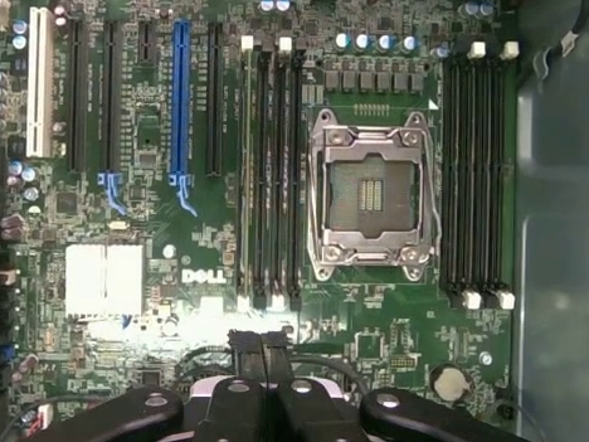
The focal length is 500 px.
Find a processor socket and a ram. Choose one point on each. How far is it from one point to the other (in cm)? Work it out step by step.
Processor socket: pixel (370, 189), depth ≈ 30.5 cm
Ram: pixel (248, 171), depth ≈ 30.3 cm
Offset in the image plane ≈ 7.6 cm
Depth offset = 30.5 - 30.3 = 0.2 cm
Distance = √(offset in the image plane² + depth offset²) = √(7.6² + 0.2²) = 7.6 cm
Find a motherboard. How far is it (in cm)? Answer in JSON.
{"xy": [400, 359], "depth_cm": 30.8}
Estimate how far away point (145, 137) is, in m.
0.303
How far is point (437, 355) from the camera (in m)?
0.309
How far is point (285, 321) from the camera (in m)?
0.305
